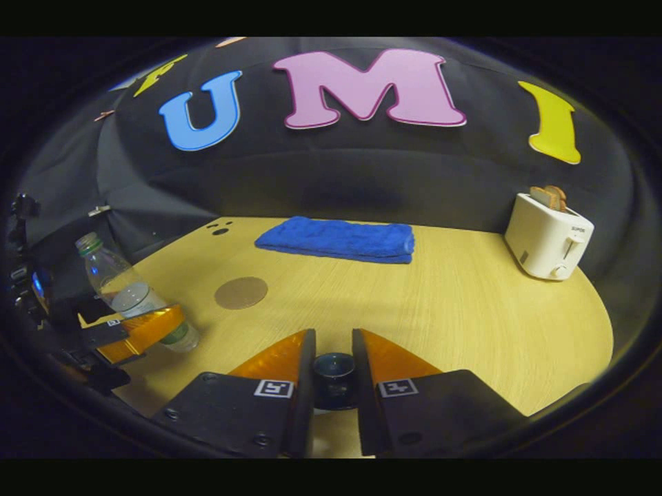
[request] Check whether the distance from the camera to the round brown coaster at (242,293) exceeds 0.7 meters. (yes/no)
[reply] no
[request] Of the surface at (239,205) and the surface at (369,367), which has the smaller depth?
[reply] surface at (369,367)
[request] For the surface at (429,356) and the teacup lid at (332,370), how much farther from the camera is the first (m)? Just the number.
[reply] 0.101
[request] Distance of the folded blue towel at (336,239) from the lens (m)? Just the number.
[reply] 0.465
